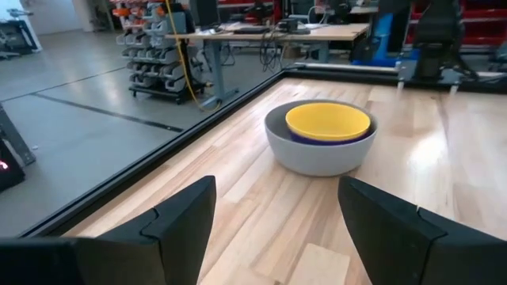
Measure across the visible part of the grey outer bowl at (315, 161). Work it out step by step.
Actual size ≈ 13.8 cm
Opposite edges: (268, 138), (374, 138)
Size in the image = 374 − 268 = 106 px
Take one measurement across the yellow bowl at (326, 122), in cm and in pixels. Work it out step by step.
Actual size ≈ 11.3 cm
Opposite edges: (287, 122), (370, 122)
Size in the image = 370 − 287 = 83 px
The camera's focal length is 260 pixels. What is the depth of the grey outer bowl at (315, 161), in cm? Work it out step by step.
Depth = focal length × actual size / size in the image = 260 × 13.8 / 106 = 33.8 cm
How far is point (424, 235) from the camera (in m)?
0.06
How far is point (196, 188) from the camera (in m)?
0.09
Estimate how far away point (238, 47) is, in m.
5.76
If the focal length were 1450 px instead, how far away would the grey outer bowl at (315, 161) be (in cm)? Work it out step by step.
Depth = focal length × actual size / size in the image = 1450 × 13.8 / 106 = 188.8 cm
